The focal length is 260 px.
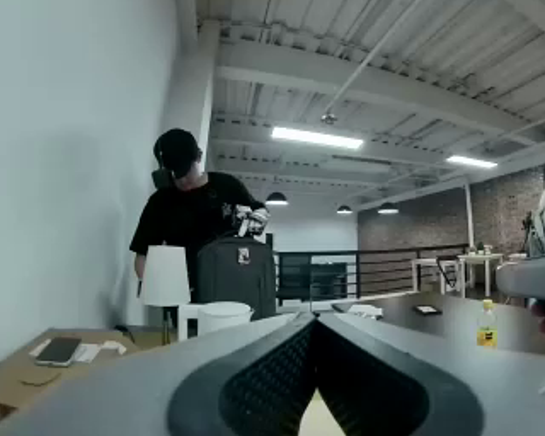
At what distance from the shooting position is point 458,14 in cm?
143.4

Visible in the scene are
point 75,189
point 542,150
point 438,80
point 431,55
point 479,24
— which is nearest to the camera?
point 75,189

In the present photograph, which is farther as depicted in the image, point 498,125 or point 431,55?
point 498,125

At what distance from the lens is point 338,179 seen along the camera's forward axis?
4701 millimetres

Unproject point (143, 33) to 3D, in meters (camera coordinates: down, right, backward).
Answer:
(-0.862, -0.645, -1.011)

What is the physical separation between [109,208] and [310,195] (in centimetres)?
461.1

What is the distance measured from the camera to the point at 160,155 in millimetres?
983

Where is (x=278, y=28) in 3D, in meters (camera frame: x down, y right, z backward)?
(-1.685, 0.010, -1.947)

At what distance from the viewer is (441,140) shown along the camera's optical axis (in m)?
3.959

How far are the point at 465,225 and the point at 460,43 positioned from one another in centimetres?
377.1

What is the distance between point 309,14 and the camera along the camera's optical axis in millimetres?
1776

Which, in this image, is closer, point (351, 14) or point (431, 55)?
point (351, 14)

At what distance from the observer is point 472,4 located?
1.285 m

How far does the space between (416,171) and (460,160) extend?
3.422 ft

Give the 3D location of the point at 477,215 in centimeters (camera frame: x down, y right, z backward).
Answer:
(2.5, 425.8, -438.6)

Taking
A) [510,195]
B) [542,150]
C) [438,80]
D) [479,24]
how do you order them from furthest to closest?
[510,195]
[542,150]
[438,80]
[479,24]

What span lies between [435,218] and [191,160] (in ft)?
17.240

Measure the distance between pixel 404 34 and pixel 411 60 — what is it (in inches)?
15.96

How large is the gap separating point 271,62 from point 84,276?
2233 millimetres

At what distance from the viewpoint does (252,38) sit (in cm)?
211.8

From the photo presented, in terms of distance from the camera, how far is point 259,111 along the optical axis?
11.722 ft

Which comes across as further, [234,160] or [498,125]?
[234,160]

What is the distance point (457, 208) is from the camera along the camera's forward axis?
14.533 feet
